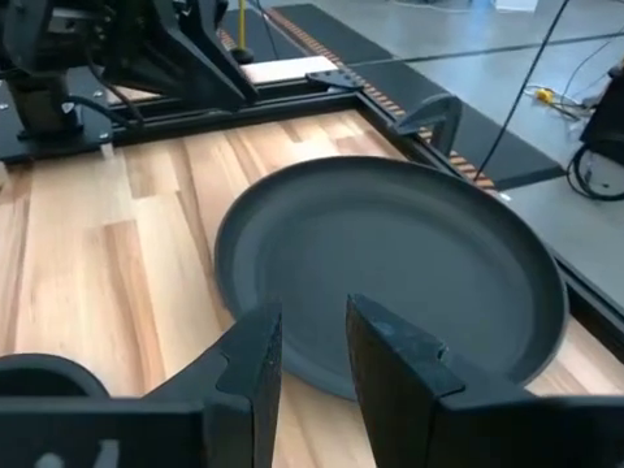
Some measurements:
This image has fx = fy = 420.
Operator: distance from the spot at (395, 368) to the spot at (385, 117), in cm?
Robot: 45.9 cm
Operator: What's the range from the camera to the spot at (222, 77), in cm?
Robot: 24.6 cm
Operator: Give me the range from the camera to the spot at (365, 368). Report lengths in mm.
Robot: 90 mm
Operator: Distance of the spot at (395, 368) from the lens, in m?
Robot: 0.075 m
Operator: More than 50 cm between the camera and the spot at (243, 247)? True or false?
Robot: false
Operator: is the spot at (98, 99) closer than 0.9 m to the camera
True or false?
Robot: true
